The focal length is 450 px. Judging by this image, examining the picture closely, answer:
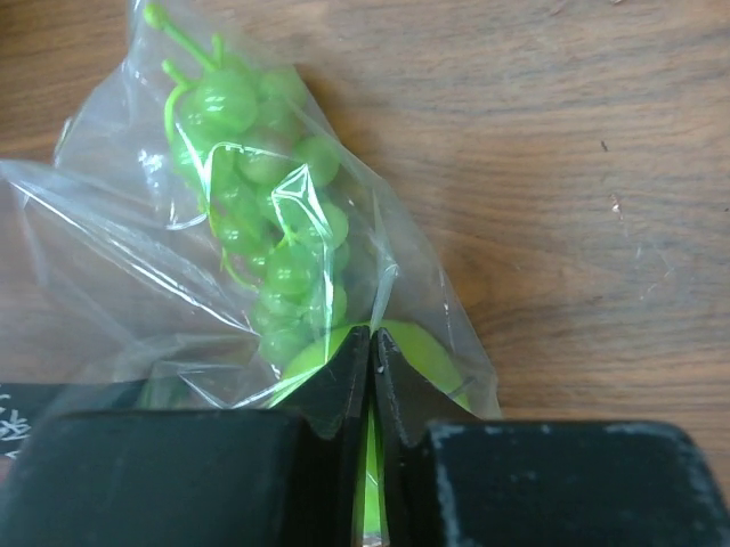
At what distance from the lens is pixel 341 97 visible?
0.601 ft

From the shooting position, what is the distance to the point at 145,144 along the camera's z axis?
0.693 ft

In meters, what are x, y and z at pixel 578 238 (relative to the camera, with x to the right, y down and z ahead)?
(0.079, -0.016, 0.172)

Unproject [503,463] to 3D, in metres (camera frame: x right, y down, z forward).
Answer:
(0.009, 0.013, 0.031)

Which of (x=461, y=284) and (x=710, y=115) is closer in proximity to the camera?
(x=710, y=115)

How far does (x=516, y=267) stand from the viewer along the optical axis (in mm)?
183

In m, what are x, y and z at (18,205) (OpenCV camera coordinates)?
(-0.197, -0.042, 0.246)

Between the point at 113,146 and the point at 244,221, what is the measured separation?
0.12m

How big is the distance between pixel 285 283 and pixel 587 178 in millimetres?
116

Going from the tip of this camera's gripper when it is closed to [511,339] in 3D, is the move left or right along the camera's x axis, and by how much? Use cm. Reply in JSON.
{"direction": "right", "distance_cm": 6.1}

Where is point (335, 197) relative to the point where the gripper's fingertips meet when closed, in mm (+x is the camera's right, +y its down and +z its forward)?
(-12, -47, 9)

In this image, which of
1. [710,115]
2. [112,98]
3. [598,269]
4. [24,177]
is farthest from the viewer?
[24,177]

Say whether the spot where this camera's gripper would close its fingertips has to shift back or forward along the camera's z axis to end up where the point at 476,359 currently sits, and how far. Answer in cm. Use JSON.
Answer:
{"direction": "forward", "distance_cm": 4.9}

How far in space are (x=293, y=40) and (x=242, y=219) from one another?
83mm

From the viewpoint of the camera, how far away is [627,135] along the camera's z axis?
157 millimetres

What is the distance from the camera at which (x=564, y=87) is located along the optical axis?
0.16 metres

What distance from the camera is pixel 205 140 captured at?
14.7cm

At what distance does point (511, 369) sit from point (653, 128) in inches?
4.26

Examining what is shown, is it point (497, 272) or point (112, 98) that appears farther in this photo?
point (112, 98)

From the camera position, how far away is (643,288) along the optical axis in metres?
0.17

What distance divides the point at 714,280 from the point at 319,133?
0.505 feet

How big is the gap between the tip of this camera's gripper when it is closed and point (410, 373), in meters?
0.05

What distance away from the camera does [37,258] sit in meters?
0.25

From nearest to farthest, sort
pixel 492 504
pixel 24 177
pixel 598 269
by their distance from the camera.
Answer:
pixel 492 504 < pixel 598 269 < pixel 24 177

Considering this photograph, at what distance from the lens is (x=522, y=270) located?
0.599ft

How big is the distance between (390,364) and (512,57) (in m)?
0.12

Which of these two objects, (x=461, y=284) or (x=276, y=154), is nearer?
(x=276, y=154)
